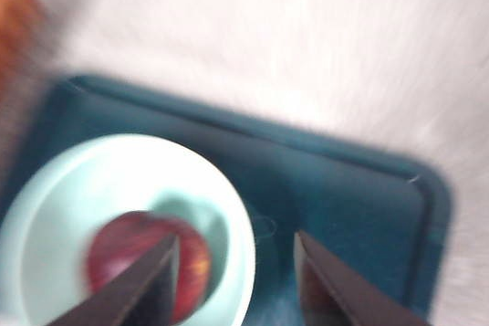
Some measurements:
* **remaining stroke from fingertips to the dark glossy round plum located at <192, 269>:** 2.3 inches
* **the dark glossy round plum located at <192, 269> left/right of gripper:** left
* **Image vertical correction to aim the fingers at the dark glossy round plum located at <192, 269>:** down
